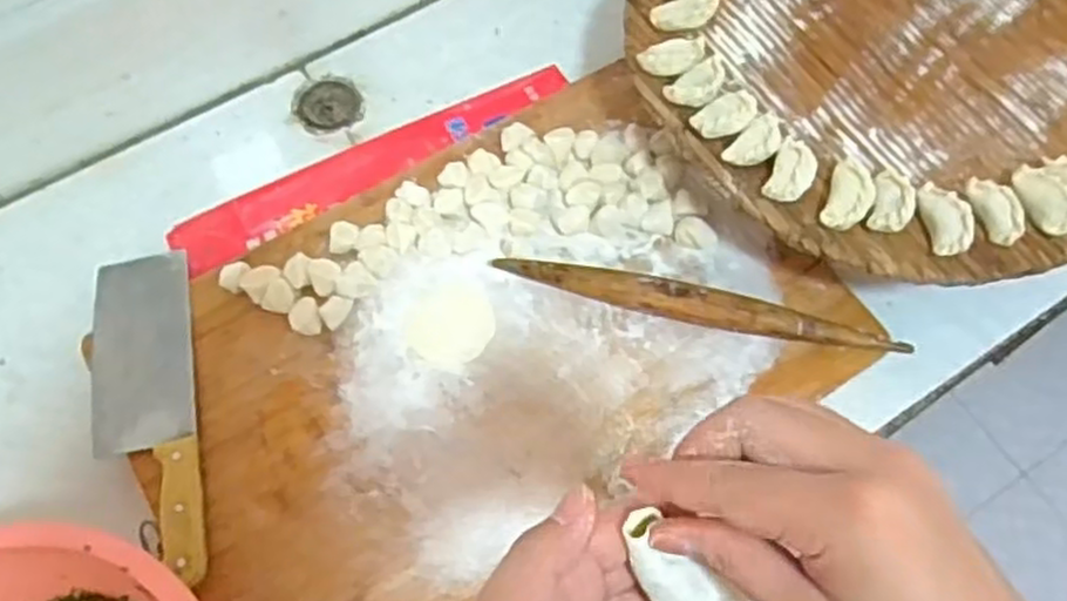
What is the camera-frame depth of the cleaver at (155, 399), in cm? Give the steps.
Edge pixels: (169, 251), (192, 587)
True span across the line of sight ≈ 26.2 cm
Span in pixels = √((192 - 169)² + (587 - 251)²) = 337 px
Focal length ≈ 860 px
Depth = focal length · true span / span in pixels = 860 · 26.2 / 337 = 66.9 cm
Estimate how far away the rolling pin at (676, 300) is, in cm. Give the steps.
Edge pixels: (494, 260), (913, 351)
True span across the line of sight ≈ 34.8 cm
Span in pixels = √((913 - 494)² + (351 - 260)²) = 429 px
Depth = focal length · true span / span in pixels = 860 · 34.8 / 429 = 69.8 cm
